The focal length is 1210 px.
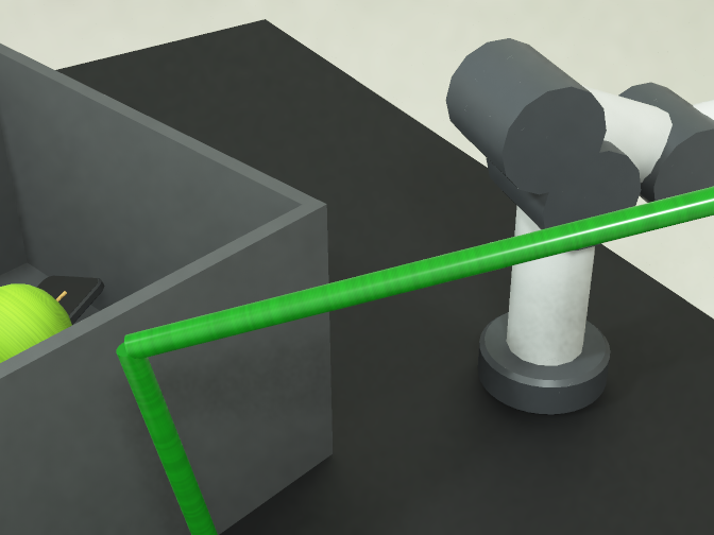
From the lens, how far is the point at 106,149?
943 millimetres

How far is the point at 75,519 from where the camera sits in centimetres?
73.5

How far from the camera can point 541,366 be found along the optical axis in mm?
948

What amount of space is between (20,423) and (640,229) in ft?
1.176

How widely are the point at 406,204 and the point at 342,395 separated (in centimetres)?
30.4

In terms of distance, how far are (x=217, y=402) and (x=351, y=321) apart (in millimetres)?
283

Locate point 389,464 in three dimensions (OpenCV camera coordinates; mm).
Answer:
(24, 148, 908)

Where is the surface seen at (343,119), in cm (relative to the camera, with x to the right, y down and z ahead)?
(-1.5, -16.8, 137.9)

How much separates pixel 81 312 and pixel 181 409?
225mm

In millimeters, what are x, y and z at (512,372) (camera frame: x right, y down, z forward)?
(121, 81, 943)

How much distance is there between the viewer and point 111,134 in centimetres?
92.9

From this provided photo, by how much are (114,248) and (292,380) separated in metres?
0.241

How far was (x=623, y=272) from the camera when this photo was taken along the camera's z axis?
111.8cm

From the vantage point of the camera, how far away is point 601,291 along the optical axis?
1.093 metres

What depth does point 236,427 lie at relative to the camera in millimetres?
817

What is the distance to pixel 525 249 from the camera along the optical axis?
516 mm

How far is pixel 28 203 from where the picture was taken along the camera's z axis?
1.080m
